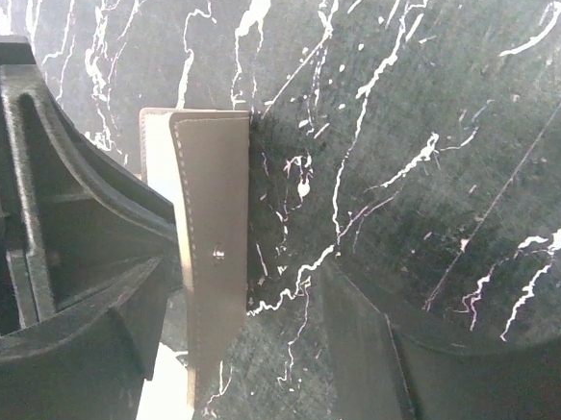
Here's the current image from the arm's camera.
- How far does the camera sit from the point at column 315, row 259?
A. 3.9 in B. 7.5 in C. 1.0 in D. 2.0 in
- B.
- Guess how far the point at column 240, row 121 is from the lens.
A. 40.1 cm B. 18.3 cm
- B.
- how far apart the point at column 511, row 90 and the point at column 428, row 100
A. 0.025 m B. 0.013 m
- A.
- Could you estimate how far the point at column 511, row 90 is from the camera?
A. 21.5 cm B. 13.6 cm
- B.
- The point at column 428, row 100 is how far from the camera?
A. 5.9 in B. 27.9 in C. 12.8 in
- A.
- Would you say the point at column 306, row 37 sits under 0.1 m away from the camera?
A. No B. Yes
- A.
